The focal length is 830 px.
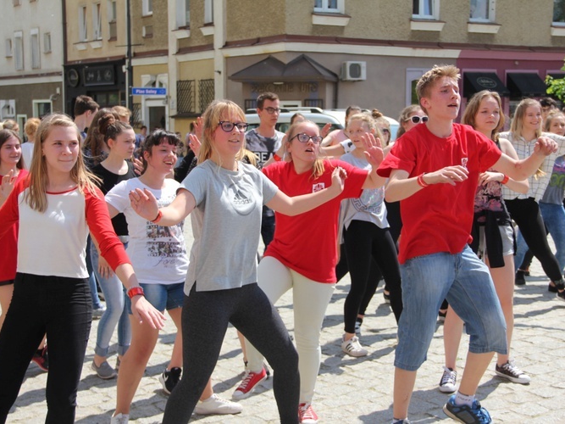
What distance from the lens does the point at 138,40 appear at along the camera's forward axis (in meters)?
32.2

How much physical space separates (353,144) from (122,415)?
10.2 ft

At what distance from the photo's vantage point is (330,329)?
759cm

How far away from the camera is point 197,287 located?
420cm

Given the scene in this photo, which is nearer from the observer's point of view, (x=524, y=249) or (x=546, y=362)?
(x=546, y=362)

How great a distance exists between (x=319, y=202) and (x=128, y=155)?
2366 millimetres

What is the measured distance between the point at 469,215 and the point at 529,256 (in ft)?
18.0

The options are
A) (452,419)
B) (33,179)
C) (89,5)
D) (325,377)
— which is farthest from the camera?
(89,5)

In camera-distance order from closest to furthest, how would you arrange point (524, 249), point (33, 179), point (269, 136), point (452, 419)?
1. point (33, 179)
2. point (452, 419)
3. point (269, 136)
4. point (524, 249)

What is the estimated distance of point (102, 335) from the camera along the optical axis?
6188mm

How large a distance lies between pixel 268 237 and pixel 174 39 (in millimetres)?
23865

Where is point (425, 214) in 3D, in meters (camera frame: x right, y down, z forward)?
(0.80, 0.01, 4.62)

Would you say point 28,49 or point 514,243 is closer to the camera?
point 514,243

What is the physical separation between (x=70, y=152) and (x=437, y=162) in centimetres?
199

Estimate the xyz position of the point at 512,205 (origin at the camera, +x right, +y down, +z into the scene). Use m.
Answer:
(2.04, -0.06, 7.32)

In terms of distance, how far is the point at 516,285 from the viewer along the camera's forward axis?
9.77 metres

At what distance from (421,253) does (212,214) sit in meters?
1.24

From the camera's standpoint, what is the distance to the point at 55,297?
4084 mm

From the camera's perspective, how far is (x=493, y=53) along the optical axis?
27.0m

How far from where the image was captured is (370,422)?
5127 millimetres

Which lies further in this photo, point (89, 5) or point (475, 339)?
point (89, 5)

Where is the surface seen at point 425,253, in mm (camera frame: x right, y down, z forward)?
(804, 231, 4635)

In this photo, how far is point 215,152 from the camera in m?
4.43
